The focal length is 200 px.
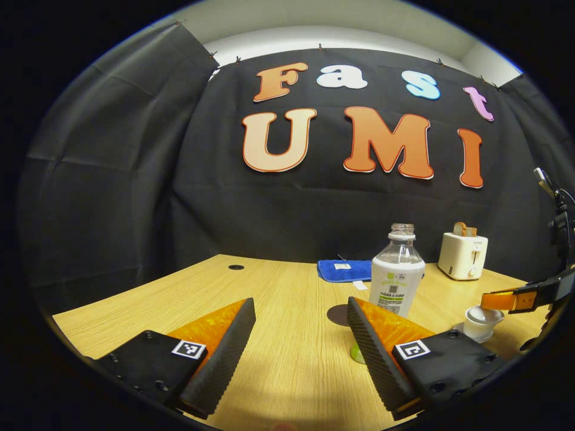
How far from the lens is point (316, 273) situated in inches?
22.41

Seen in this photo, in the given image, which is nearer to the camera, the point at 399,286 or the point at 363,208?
the point at 399,286

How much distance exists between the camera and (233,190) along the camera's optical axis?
719 mm

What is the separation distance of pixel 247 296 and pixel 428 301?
1.348 ft

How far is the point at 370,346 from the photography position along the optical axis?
7.5 cm

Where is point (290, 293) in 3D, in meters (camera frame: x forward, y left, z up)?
(0.414, -0.004, -0.208)

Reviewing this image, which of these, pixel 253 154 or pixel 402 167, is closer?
pixel 402 167

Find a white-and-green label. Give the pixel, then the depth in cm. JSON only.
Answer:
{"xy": [396, 272], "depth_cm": 14.9}

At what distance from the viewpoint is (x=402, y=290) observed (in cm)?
14.5

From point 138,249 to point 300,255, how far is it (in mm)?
643

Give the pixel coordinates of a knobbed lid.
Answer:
(482, 318)

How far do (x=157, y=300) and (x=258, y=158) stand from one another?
2.067 ft

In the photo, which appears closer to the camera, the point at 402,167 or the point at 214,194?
the point at 402,167

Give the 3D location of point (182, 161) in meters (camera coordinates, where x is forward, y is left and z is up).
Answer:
(0.766, 0.494, 0.286)

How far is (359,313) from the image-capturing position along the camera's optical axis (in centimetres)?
10.9

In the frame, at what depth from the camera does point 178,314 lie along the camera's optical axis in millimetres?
263

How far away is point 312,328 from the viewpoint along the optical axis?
0.878ft

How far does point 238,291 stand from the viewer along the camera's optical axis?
0.407 metres

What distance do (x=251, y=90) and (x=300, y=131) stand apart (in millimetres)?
402
